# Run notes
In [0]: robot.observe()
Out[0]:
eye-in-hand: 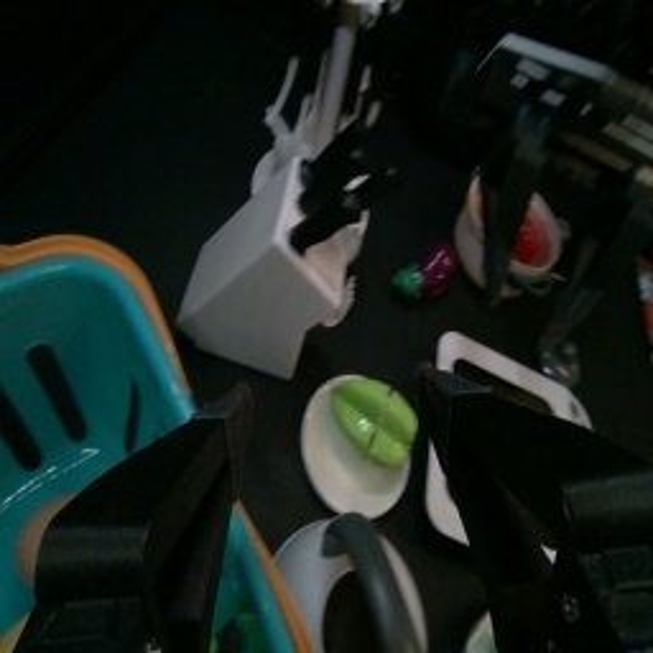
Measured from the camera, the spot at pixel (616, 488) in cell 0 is 7.3 centimetres away.
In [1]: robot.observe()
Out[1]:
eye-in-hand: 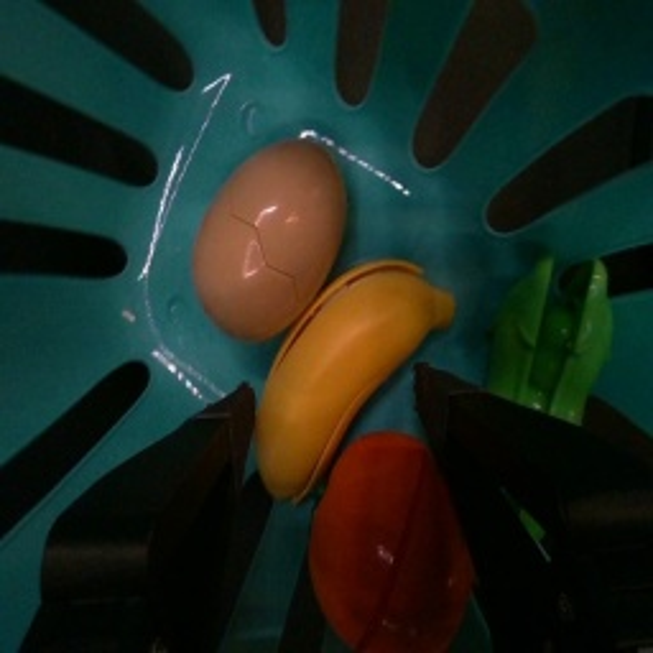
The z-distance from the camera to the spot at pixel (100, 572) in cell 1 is 6.8 centimetres.
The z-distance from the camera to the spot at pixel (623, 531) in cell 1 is 7.2 centimetres.
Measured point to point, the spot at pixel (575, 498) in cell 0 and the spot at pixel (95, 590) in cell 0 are 8.6 centimetres apart.
